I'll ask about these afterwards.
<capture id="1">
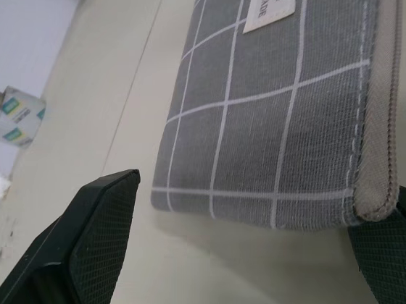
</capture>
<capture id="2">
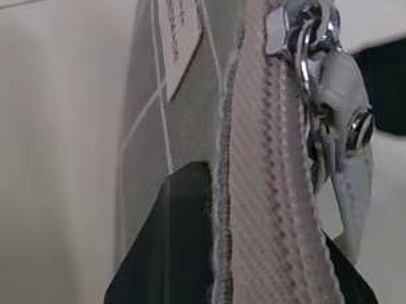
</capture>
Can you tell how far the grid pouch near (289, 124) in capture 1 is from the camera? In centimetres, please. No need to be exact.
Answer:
9 centimetres.
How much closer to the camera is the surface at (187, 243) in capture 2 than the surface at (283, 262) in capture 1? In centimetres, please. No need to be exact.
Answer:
4 centimetres.
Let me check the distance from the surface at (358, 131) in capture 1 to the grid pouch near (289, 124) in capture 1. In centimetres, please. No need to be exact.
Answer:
2 centimetres.
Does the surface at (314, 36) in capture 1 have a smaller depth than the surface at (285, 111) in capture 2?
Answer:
No.
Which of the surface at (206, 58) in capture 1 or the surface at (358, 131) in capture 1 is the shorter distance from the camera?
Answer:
The surface at (358, 131) in capture 1.
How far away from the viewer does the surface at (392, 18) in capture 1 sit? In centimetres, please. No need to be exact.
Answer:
8 centimetres.
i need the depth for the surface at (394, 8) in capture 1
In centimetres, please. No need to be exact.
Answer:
8 centimetres.
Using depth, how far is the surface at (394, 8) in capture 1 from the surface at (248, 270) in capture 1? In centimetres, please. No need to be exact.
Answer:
10 centimetres.
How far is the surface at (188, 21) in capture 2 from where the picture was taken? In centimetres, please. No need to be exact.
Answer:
12 centimetres.
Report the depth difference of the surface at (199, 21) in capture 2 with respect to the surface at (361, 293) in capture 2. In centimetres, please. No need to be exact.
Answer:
5 centimetres.
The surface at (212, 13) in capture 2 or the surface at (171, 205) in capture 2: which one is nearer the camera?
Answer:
The surface at (171, 205) in capture 2.
